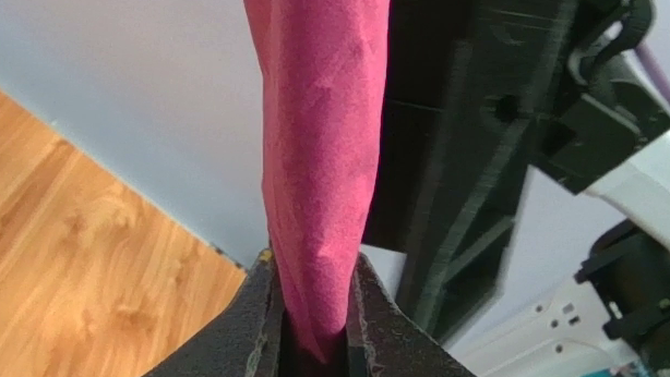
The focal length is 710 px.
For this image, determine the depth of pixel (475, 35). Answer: Depth: 175 mm.
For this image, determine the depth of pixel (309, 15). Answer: Depth: 96 mm.
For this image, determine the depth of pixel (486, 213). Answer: Depth: 200 mm.
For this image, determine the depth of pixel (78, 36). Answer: Depth: 715 mm.
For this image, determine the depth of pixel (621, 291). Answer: Depth: 505 mm.
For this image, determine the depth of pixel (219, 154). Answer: Depth: 775 mm.
